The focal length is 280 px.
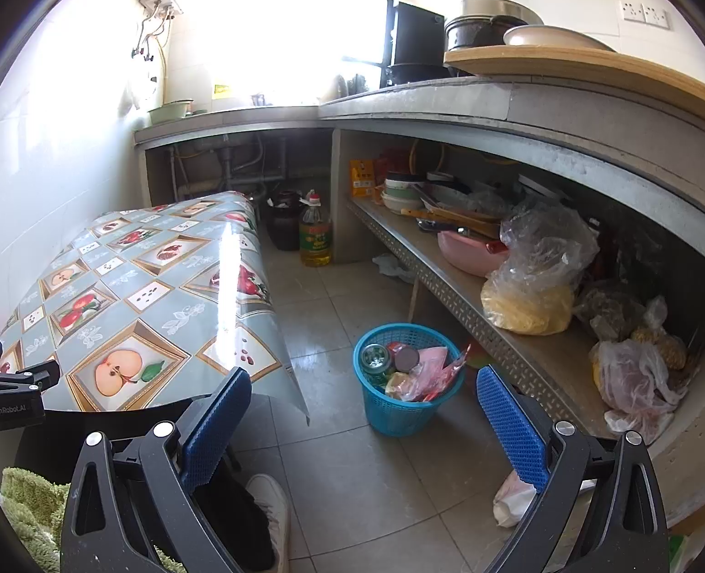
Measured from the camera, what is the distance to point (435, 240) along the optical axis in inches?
31.16

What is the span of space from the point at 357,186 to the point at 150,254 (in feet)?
2.95

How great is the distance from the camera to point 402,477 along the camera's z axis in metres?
0.55

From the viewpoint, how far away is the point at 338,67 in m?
1.50

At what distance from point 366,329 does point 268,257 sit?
2.388 feet

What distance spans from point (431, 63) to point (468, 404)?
4.780ft

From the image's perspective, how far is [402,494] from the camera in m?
0.51

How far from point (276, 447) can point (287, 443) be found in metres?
0.03

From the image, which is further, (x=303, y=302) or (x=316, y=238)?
(x=316, y=238)

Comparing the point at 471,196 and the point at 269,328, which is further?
the point at 471,196

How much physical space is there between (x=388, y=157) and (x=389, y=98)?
64.0 cm

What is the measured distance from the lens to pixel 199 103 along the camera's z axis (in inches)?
52.41

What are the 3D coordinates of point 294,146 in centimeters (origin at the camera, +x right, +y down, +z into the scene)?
(-34.4, -81.1, 146.6)

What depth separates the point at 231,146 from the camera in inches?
53.74

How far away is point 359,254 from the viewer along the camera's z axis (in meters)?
1.39

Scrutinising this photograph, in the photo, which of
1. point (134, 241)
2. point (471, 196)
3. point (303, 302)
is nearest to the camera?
point (134, 241)

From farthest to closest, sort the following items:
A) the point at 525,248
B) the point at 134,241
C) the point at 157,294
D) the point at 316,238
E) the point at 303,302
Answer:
the point at 316,238, the point at 303,302, the point at 134,241, the point at 525,248, the point at 157,294

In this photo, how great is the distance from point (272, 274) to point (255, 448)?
848 mm

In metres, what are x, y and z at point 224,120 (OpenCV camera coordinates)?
(-0.604, -0.772, 1.053)

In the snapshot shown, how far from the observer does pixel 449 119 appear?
371 mm

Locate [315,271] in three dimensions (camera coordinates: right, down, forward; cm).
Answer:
(-17.4, -7.2, 133.0)

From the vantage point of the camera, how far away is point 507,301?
0.46 metres
